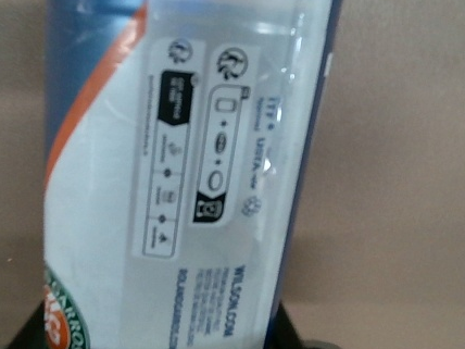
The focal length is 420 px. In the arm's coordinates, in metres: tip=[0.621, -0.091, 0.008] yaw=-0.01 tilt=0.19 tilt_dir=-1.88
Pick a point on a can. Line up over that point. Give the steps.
Can: at (187, 189)
Spot straight below the gripper: (164, 292)
Gap right in the image: about 0.013 m
Gap up in the image: about 0.069 m
Image right, in the arm's axes = (cos(yaw), sin(yaw)) = (cos(-0.01), sin(-0.01)) = (1.000, -0.010)
Image up, in the arm's axes = (-sin(yaw), cos(yaw)) = (0.010, 1.000)
Move = gap right * image right + gap up * image up = 0.013 * (1.000, -0.010) + 0.069 * (0.010, 1.000) = (0.014, 0.069) m
New position = tip + move = (0.621, -0.091) + (0.014, 0.069) = (0.635, -0.022) m
Distance to move = sqrt(0.014^2 + 0.069^2) = 0.070 m
Lined up before moving (within 0.02 m)? 0.070 >= 0.02, so no
